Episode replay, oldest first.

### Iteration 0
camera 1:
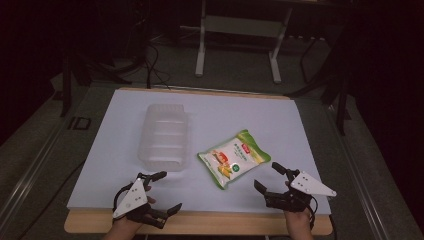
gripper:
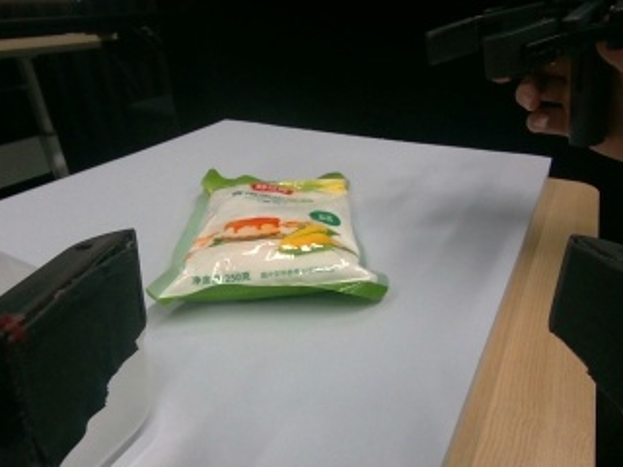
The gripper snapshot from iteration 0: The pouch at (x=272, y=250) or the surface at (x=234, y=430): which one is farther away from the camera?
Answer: pouch at (x=272, y=250)
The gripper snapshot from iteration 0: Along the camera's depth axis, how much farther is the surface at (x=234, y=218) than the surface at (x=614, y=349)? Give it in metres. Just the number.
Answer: 0.246

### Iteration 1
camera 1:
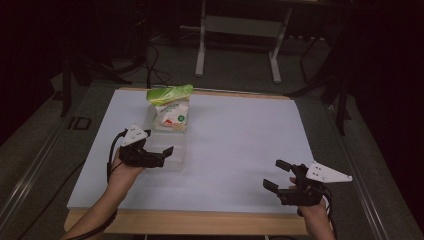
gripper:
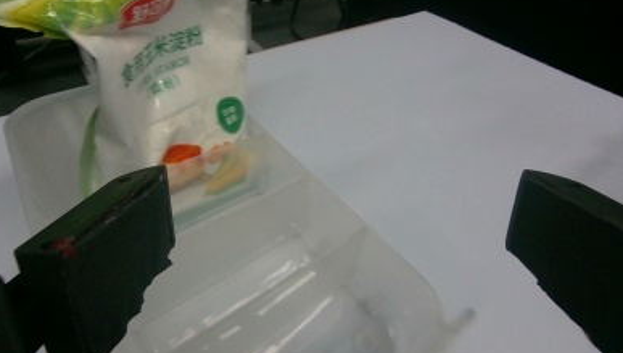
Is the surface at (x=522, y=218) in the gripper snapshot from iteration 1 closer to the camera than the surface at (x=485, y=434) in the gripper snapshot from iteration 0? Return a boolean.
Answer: True
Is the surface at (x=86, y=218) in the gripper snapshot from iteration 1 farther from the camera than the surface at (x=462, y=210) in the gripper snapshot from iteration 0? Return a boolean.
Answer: False
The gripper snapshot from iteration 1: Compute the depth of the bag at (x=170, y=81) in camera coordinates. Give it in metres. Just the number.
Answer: 0.200
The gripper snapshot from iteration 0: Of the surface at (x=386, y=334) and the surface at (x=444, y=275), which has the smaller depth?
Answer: surface at (x=386, y=334)
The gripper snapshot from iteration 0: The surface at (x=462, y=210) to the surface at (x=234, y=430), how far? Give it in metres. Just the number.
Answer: 0.289
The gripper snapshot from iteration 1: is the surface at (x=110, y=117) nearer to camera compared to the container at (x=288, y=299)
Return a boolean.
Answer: True
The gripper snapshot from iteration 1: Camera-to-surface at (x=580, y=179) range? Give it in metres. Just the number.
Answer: 0.337
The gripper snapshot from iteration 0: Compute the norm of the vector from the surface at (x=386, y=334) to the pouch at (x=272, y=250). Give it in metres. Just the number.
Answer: 0.091
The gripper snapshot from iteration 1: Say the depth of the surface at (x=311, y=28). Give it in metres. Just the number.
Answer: 1.988
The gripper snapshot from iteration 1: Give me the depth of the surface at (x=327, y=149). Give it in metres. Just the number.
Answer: 0.337
